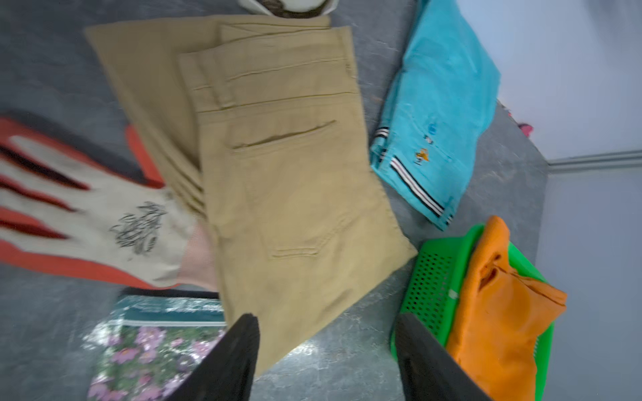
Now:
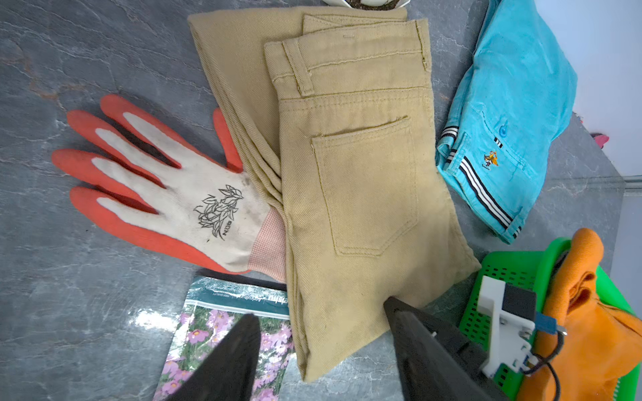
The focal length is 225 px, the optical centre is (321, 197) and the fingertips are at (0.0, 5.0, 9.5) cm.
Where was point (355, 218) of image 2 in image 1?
[287, 222]
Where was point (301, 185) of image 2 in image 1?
[225, 196]
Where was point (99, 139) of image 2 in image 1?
out of view
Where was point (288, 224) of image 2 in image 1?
[213, 236]
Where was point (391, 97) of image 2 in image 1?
[318, 103]
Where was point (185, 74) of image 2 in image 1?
[88, 88]
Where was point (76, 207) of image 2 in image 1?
out of view
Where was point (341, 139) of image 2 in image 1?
[267, 147]
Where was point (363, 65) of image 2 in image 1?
[286, 73]
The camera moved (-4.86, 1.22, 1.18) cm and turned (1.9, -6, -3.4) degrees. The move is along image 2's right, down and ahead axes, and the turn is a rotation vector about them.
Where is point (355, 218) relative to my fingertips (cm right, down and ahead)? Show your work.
Same point in image 1: (287, 222)
Lens distortion: small
Without the rotation = (287, 222) rotated by (-1.9, 6, 3.4) degrees = (309, 228)
Parallax in x = 309 - 355 = -46 px
Pixels from centre = 309 - 321 = -12 px
Depth = (focal length * move right - pixels from centre * move ahead) / parallax = (225 * (-4.86) - (-12) * 1.18) / (-46) = (-1093.5 - (-14.16)) / (-46) = -1079.34 / (-46) = 23.5 cm
Right of the camera ≈ 3.5 cm
Down from the camera ≈ 2.0 cm
From the fingertips = (right, down, depth) - fingertips = (3.5, 2.0, 23.5) - (0.0, 5.0, 9.5) = (3.5, -3.0, 14.0) cm
Would the fingertips close on that exact spot? no
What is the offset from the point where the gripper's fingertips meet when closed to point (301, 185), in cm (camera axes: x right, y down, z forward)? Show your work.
Same point in image 1: (225, 196)
Lens distortion: small
Without the rotation = (225, 196) rotated by (-1.9, 6, 3.4) degrees = (252, 199)
Parallax in x = 252 - 301 = -49 px
Pixels from centre = 252 - 321 = -69 px
Depth = (focal length * move right - pixels from centre * move ahead) / parallax = (225 * (-4.86) - (-69) * 1.18) / (-49) = (-1093.5 - (-81.42)) / (-49) = -1012.08 / (-49) = 20.7 cm
Right of the camera = (x - centre x) * depth / focal length = (301 - 321) * 20.7 / 225 = -1.8 cm
Down from the camera = (y - centre y) * depth / focal length = (185 - 197) * 20.7 / 225 = -1.1 cm
From the fingertips = (right, down, depth) - fingertips = (-1.8, -1.1, 20.7) - (0.0, 5.0, 9.5) = (-1.8, -6.1, 11.2) cm
Would the fingertips close on that exact spot? no
